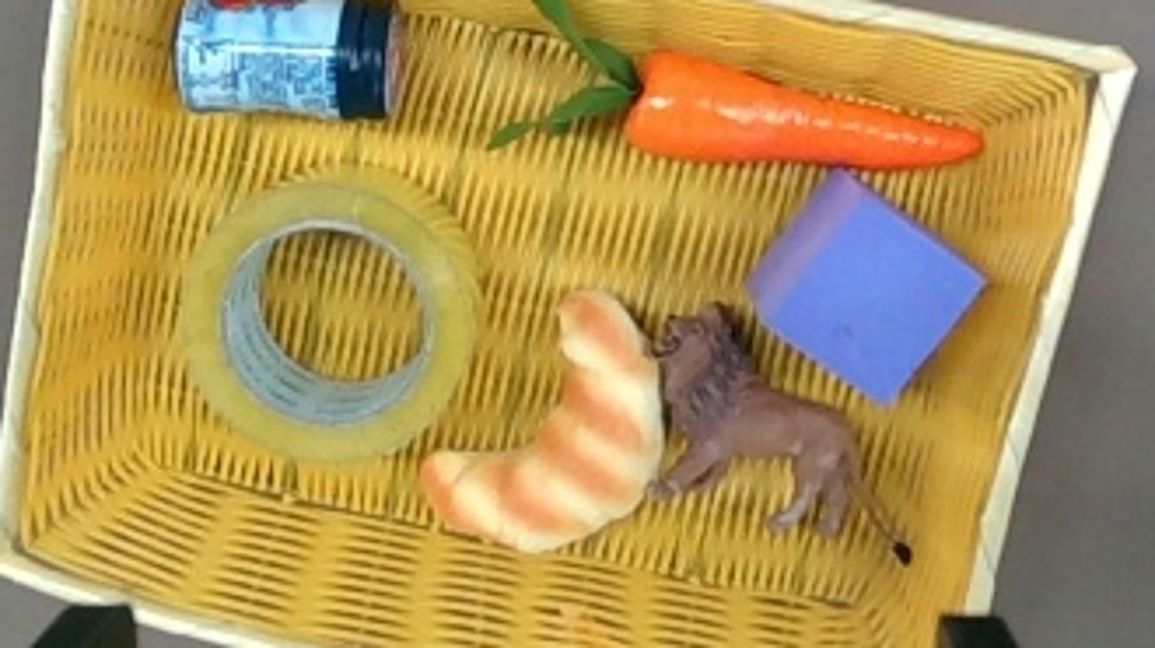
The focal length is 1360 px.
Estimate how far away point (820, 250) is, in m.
0.50
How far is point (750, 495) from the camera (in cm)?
56.8
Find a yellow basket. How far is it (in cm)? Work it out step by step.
Position in the image: (687, 621)
Edges: (28, 234), (1033, 420)
Span in the image = √((1033 − 28)² + (420 − 234)²) = 1022 px
Actual span ≈ 37.8 cm
Depth = focal length × actual span ÷ span in the image = 1360 × 37.8 ÷ 1022 = 50.3 cm
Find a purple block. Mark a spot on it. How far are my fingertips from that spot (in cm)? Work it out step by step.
Where the fingertips would meet: at (549, 646), depth ≈ 16.4 cm
Purple block: at (859, 285), depth ≈ 49.6 cm
Forward = object depth − fingertip depth = 49.6 − 16.4 = 33.2 cm
Right of the fingertips ≈ 9.1 cm
Down from the fingertips ≈ -1.1 cm
Straight-line distance = √(forward² + right² + down²) = √(33.2² + 9.1² + (-1.1)²) = 34.4 cm
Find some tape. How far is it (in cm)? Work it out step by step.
Position in the image: (299, 411)
Edges: (183, 315), (477, 315)
Span in the image = 477 − 183 = 294 px
Actual span ≈ 11.2 cm
Depth = focal length × actual span ÷ span in the image = 1360 × 11.2 ÷ 294 = 51.8 cm
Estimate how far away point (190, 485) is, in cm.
57.1
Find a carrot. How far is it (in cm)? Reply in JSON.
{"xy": [687, 110], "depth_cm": 51.5}
